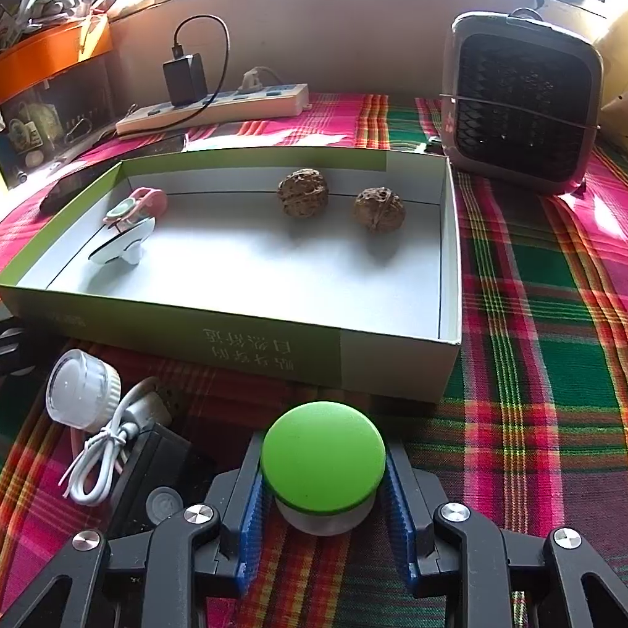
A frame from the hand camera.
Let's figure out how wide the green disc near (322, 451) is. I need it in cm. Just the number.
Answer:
3.2
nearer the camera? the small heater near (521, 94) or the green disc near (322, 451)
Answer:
green disc
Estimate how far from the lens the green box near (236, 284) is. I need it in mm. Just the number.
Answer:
184
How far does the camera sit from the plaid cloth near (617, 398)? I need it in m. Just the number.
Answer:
0.129
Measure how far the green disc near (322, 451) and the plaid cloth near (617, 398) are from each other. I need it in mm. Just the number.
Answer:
134
